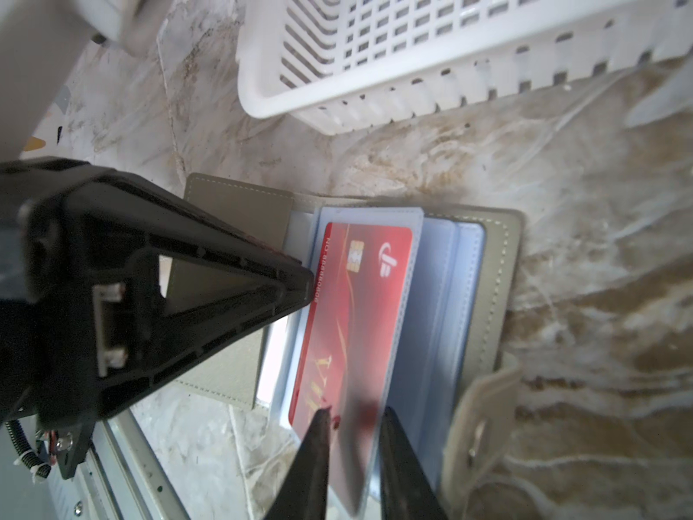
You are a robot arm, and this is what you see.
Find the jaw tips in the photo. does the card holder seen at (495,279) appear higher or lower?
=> Higher.
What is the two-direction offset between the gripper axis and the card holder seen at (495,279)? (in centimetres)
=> Right 4.7 cm; up 3.8 cm.
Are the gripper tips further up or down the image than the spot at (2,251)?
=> Down.
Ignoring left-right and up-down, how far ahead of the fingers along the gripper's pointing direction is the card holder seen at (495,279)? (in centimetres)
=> 2.3 cm.
